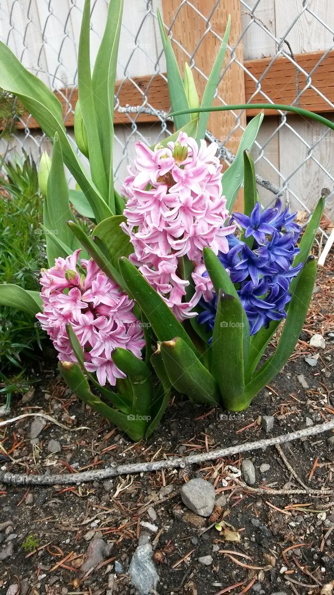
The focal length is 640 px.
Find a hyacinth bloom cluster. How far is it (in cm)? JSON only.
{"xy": [175, 218], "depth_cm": 48.9}
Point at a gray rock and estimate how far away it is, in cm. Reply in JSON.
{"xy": [198, 496], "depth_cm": 54.5}
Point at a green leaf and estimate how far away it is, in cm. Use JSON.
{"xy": [287, 329], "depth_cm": 56.1}
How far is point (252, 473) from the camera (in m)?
0.567
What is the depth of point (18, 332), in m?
0.735
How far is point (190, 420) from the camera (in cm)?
62.9
